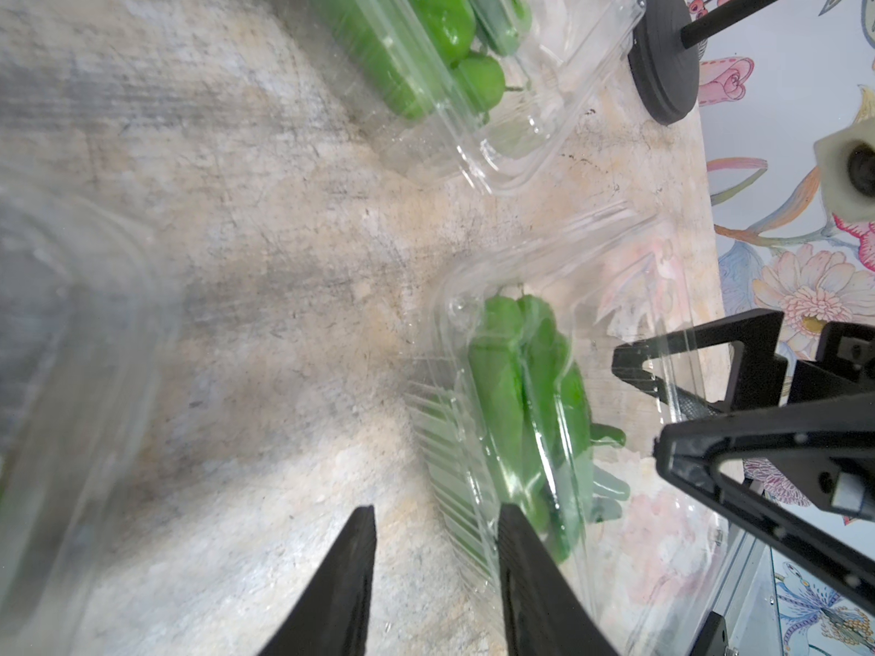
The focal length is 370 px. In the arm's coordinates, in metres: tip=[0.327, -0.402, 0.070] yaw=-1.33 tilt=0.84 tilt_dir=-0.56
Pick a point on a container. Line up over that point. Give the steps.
Container: pixel (48, 324)
Spot straight below the gripper: (347, 472)
Gap right in the picture: about -0.081 m
Gap up in the picture: about 0.050 m
Picture right, in the arm's axes = (cos(yaw), sin(yaw)) = (cos(-1.33), sin(-1.33)) = (0.238, -0.971)
Picture up, in the arm's axes = (-sin(yaw), cos(yaw)) = (0.971, 0.238)
Move = gap right * picture right + gap up * picture up = -0.081 * (0.238, -0.971) + 0.050 * (0.971, 0.238) = (0.029, 0.091) m
New position = tip + move = (0.327, -0.402) + (0.029, 0.091) = (0.356, -0.311) m
Length of the move = sqrt(0.029^2 + 0.091^2) = 0.096 m
Lined up to begin with (within 0.02 m)? 0.096 >= 0.02, so no
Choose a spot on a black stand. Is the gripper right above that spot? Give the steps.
Black stand: pixel (668, 35)
Spot straight below the gripper: (347, 472)
Gap right in the picture: about 0.262 m
Gap up in the picture: about 0.285 m
Picture right, in the arm's axes = (cos(yaw), sin(yaw)) = (cos(-1.33), sin(-1.33)) = (0.238, -0.971)
Picture up, in the arm's axes = (-sin(yaw), cos(yaw)) = (0.971, 0.238)
Move = gap right * picture right + gap up * picture up = 0.262 * (0.238, -0.971) + 0.285 * (0.971, 0.238) = (0.339, -0.187) m
New position = tip + move = (0.327, -0.402) + (0.339, -0.187) = (0.666, -0.589) m
Length of the move = sqrt(0.339^2 + (-0.187)^2) = 0.387 m
Lined up (within 0.02 m)? 0.387 >= 0.02, so no
